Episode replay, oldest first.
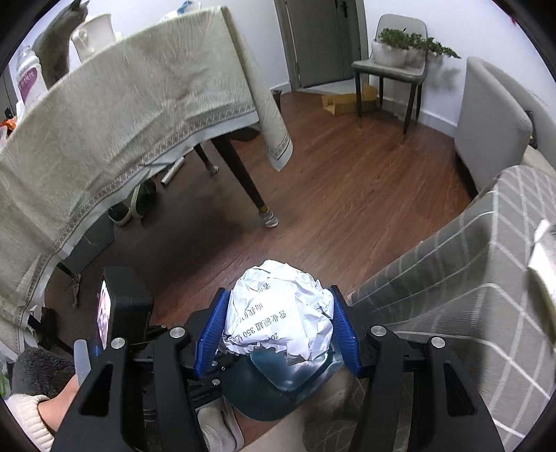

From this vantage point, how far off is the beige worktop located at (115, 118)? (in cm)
24

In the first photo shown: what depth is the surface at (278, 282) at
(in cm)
10

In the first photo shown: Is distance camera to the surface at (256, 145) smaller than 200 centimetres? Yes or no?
Yes.

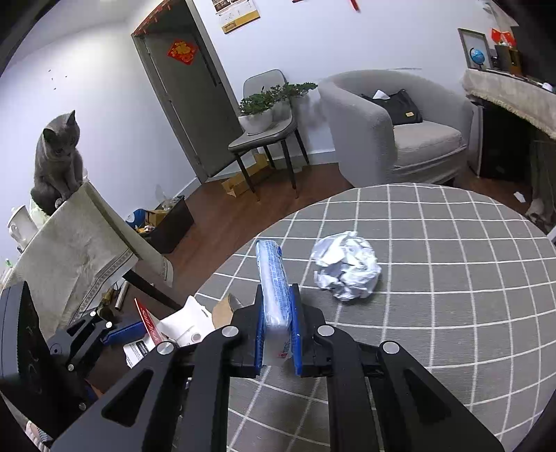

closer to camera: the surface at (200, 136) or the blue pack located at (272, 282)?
blue pack located at (272, 282)

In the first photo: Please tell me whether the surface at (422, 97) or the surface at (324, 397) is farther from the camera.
surface at (422, 97)

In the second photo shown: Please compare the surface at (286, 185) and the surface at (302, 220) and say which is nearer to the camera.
surface at (302, 220)

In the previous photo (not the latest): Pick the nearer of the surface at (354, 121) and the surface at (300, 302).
surface at (300, 302)

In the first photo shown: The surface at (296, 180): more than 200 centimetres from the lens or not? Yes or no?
No.

